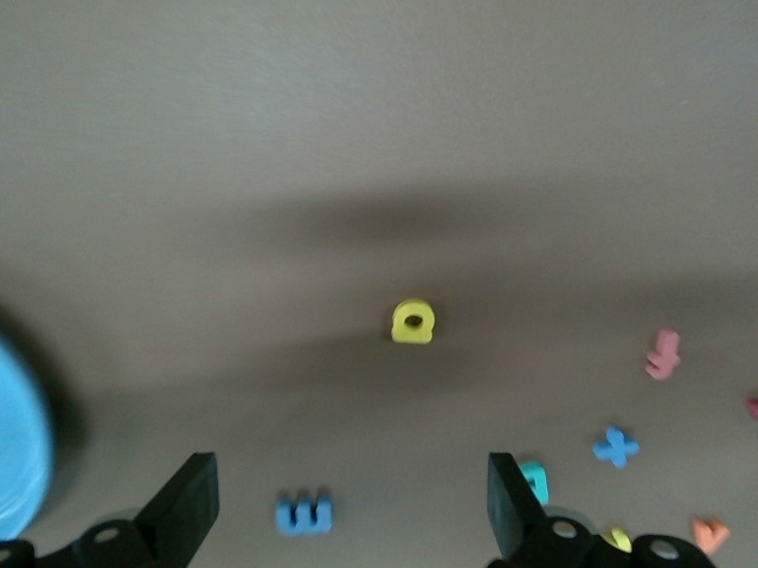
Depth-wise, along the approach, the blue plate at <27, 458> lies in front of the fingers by 10cm.
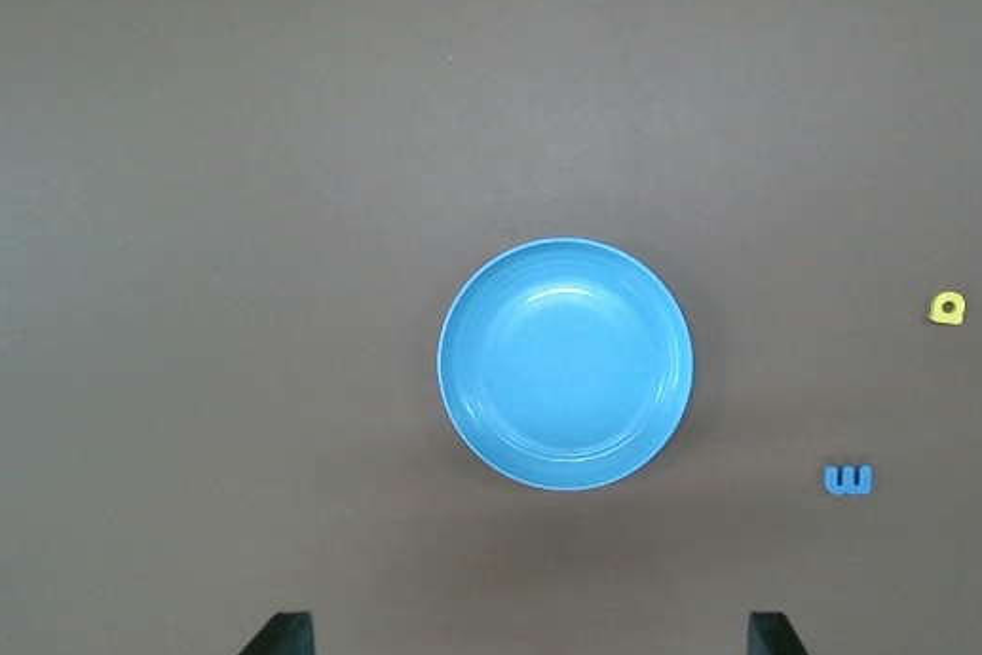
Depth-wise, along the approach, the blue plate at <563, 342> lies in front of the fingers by 43cm.
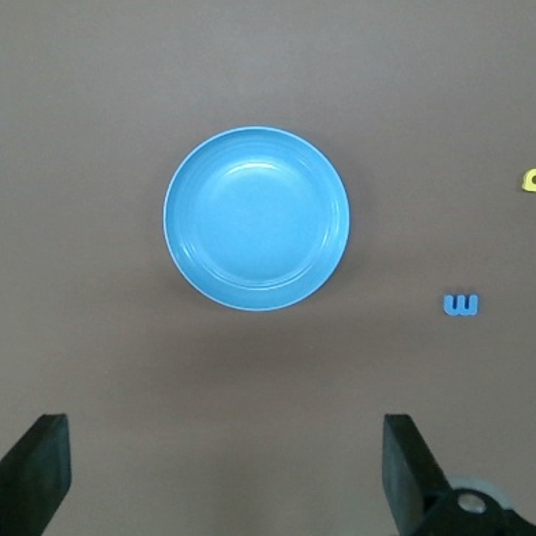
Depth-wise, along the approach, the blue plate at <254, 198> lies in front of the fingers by 42cm.
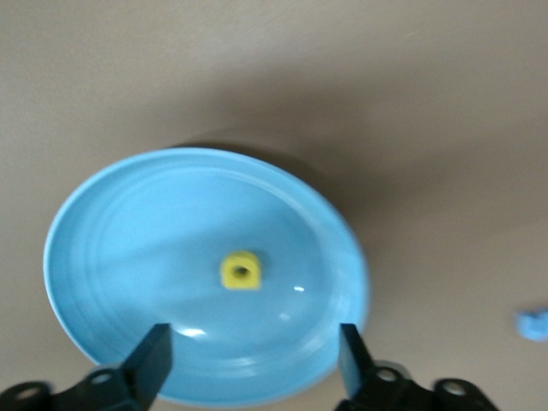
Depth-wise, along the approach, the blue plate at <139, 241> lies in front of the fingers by 5cm.
